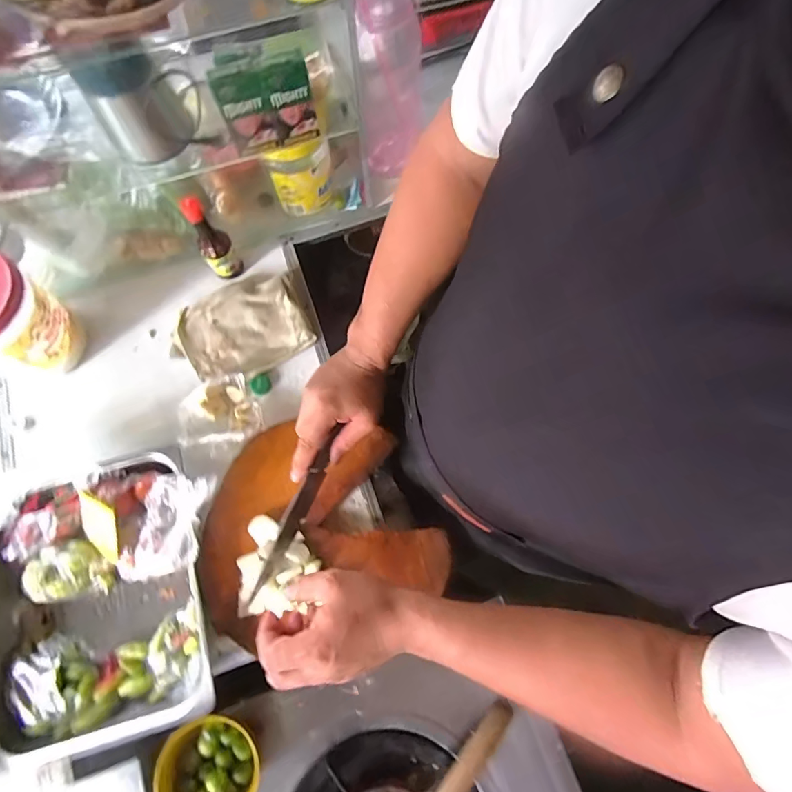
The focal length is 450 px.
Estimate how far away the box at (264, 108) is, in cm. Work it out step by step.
Opposite edges: (218, 108), (312, 87)
Real size ≈ 11.7 cm
Size in pixels = √((312 − 218)² + (108 − 87)²) = 96 px
Depth = focal length × real size / size in pixels = 450 × 11.7 / 96 = 54.8 cm
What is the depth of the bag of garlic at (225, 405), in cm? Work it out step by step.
Opposite edges: (177, 410), (261, 410)
Real size ≈ 11.9 cm
Size in pixels = 261 − 177 = 84 px
Depth = focal length × real size / size in pixels = 450 × 11.9 / 84 = 63.8 cm
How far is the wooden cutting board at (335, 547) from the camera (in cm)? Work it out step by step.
Opposite edges: (206, 609), (445, 533)
Real size ≈ 33.2 cm
Size in pixels = √((445 − 206)² + (609 − 533)²) = 251 px
Depth = focal length × real size / size in pixels = 450 × 33.2 / 251 = 59.5 cm
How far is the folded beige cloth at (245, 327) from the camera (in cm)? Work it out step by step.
Opposite edges: (183, 355), (299, 301)
Real size ≈ 19.5 cm
Size in pixels = √((299 − 183)² + (355 − 301)²) = 128 px
Depth = focal length × real size / size in pixels = 450 × 19.5 / 128 = 68.6 cm
